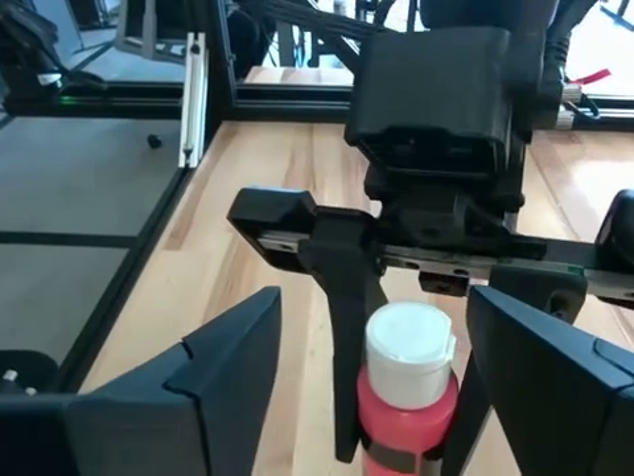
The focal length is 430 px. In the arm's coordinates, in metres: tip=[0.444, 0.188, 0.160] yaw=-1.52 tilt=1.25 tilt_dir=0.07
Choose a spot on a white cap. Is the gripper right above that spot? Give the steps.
White cap: at (412, 339)
Spot straight below the gripper: (384, 357)
Gap right in the image ~ 0.008 m
Gap up in the image ~ 0.006 m
Image right, in the arm's axes = (cos(yaw), sin(yaw)) = (cos(-1.52), sin(-1.52)) = (0.051, -0.999)
Image up, in the arm's axes = (-sin(yaw), cos(yaw)) = (0.999, 0.051)
Move = gap right * image right + gap up * image up = 0.008 * (0.051, -0.999) + 0.006 * (0.999, 0.051) = (0.006, -0.008) m
Goal = tip + move = (0.444, 0.188) + (0.006, -0.008) = (0.450, 0.180) m
Distance to move = sqrt(0.006**2 + (-0.008)**2) = 0.010 m
Lined up (within 0.02 m)? 0.010 < 0.02, so yes
